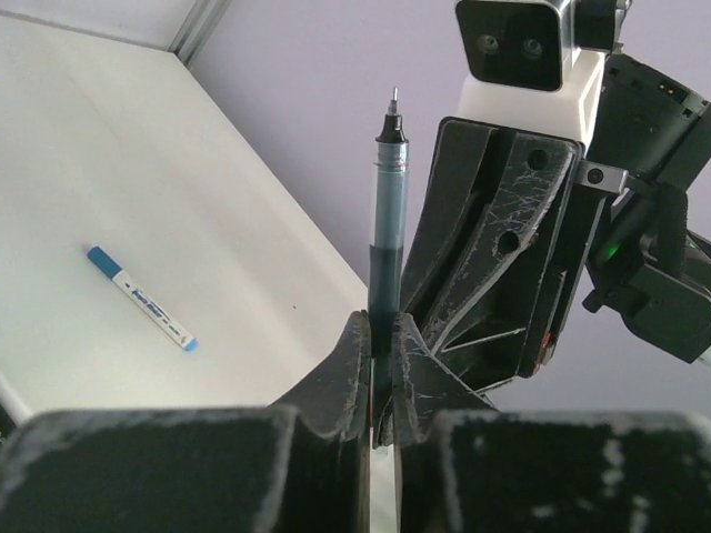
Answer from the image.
Input: Which of the surface at (521,28) and the surface at (571,350) is at the front, depth-wise?
Output: the surface at (521,28)
Input: Guess how far the surface at (683,146) is from the lens. Say it as you would aloud.
Output: twenty-three centimetres
Input: checking depth order, the surface at (251,130) or the surface at (564,59) nearer the camera?
Output: the surface at (564,59)
Input: Depth-wise, the surface at (579,178) or the surface at (417,388): which comes first?
Output: the surface at (417,388)
